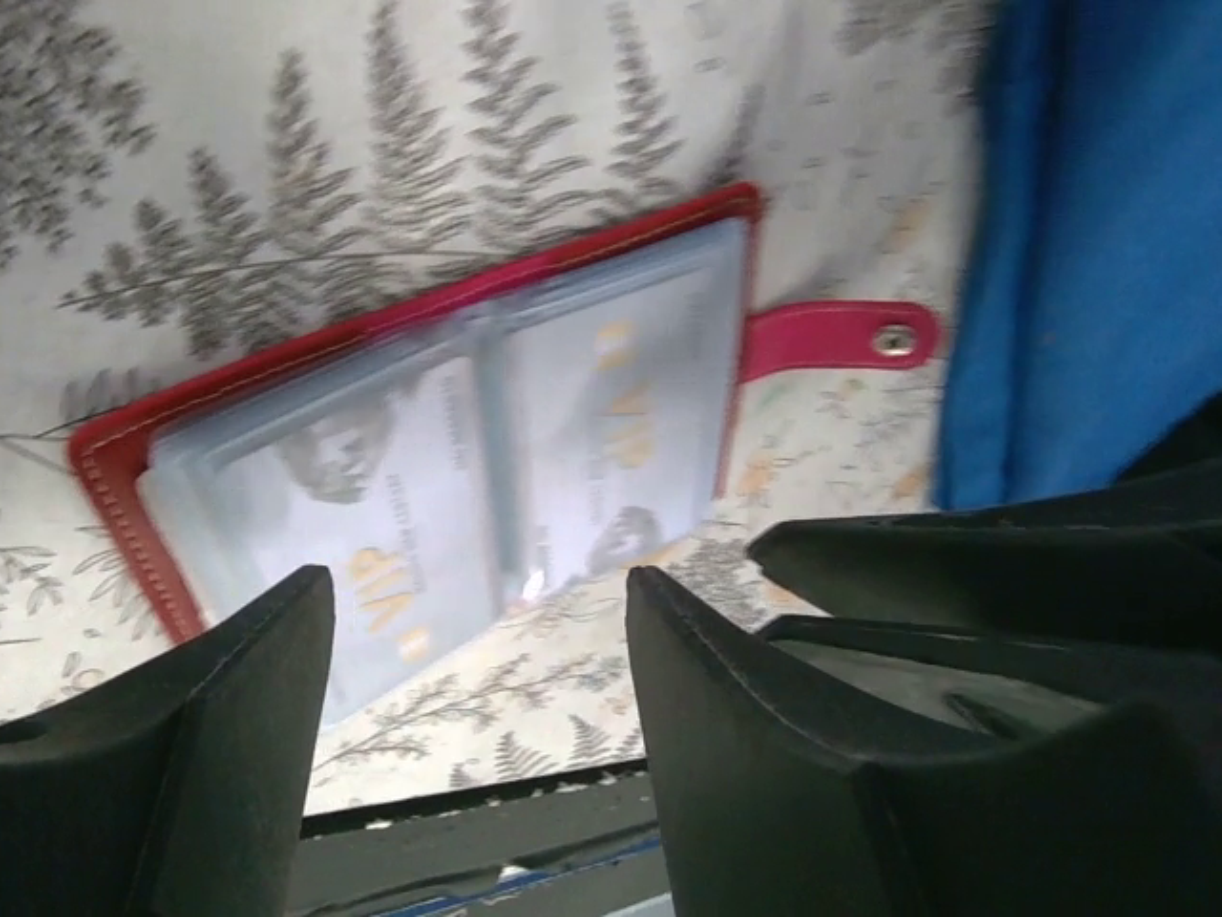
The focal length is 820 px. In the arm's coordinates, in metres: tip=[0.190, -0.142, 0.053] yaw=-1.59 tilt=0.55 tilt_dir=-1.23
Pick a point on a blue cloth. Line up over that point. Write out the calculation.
Blue cloth: at (1135, 262)
Spot straight below the gripper: (404, 468)
Offset right in the picture ≈ 0.239 m
Offset up in the picture ≈ 0.000 m
Picture right, in the arm's axes = (cos(yaw), sin(yaw)) = (cos(-1.59), sin(-1.59)) = (-0.019, -1.000)
Picture up, in the arm's axes = (-sin(yaw), cos(yaw)) = (1.000, -0.019)
Move = offset right × picture right + offset up × picture up = 0.239 × (-0.019, -1.000) + 0.000 × (1.000, -0.019) = (-0.005, -0.239) m
New position = tip + move = (0.190, -0.142) + (-0.005, -0.239) = (0.185, -0.381) m
Distance to move = √((-0.005)² + (-0.239)²) = 0.239 m
Lined up before the move (within 0.02 m)? 0.239 ≥ 0.02, so no
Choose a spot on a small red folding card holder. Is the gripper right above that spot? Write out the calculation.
Small red folding card holder: at (802, 335)
Spot straight below the gripper: (404, 468)
Offset right in the picture ≈ 0.126 m
Offset up in the picture ≈ -0.009 m, after correcting for the viewing angle (in raw pixels, the point is above the landing spot)
Picture right, in the arm's axes = (cos(yaw), sin(yaw)) = (cos(-1.59), sin(-1.59)) = (-0.019, -1.000)
Picture up, in the arm's axes = (-sin(yaw), cos(yaw)) = (1.000, -0.019)
Move = offset right × picture right + offset up × picture up = 0.126 × (-0.019, -1.000) + (-0.009) × (1.000, -0.019) = (-0.011, -0.126) m
New position = tip + move = (0.190, -0.142) + (-0.011, -0.126) = (0.179, -0.268) m
Distance to move = √((-0.011)² + (-0.126)²) = 0.126 m
Lined up (within 0.02 m)? 0.126 ≥ 0.02, so no
